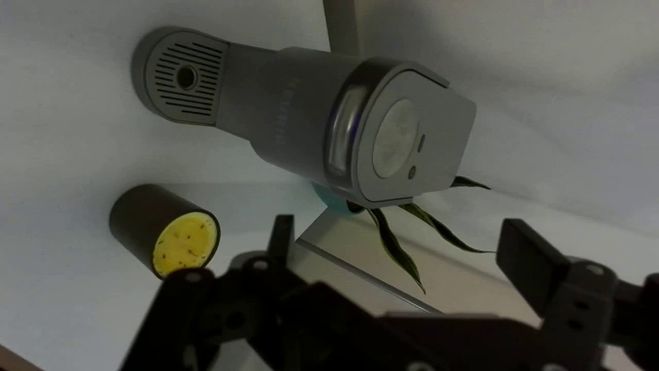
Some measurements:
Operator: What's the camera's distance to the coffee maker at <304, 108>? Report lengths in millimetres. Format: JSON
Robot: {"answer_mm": 311}
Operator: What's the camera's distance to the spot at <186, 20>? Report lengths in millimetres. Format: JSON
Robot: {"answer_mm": 442}
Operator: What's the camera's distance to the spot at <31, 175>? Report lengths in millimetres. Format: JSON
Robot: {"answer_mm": 373}
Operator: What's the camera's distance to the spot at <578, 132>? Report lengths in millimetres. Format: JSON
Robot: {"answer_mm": 714}
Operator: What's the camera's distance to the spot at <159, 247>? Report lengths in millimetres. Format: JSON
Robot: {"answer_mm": 403}
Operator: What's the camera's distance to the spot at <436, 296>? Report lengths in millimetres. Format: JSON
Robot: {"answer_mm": 1137}
